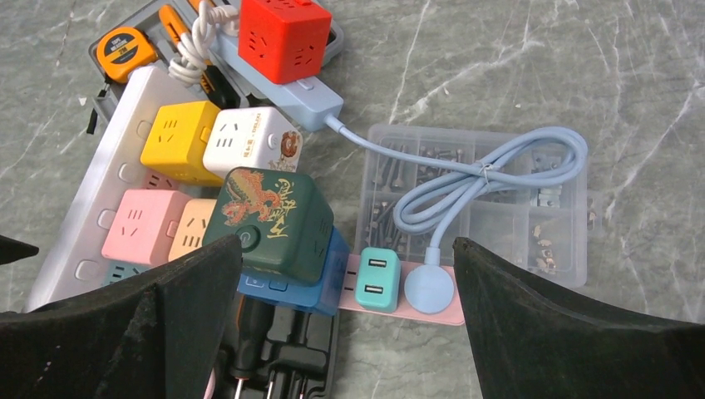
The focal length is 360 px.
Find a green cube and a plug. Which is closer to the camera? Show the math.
Green cube: pixel (273, 209), depth ≈ 20.3 cm
Plug: pixel (255, 140), depth ≈ 28.0 cm
Depths: 20.3 < 28.0
Closer to the camera: green cube
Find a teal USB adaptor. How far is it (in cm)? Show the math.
Location: (380, 263)
Edge pixels: (375, 310), (381, 249)
Size in the image = √((381 - 375)² + (310 - 249)²) = 61 px
Physical size ≈ 4.1 cm
Depth = focal length × physical size / size in the image = 360 × 4.1 / 61 = 24.2 cm
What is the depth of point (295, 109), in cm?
33.8
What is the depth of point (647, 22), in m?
0.388
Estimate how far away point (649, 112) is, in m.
0.369
